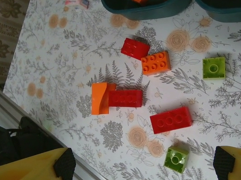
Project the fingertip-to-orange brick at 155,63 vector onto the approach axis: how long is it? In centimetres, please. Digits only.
23.0

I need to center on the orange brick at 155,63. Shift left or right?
right

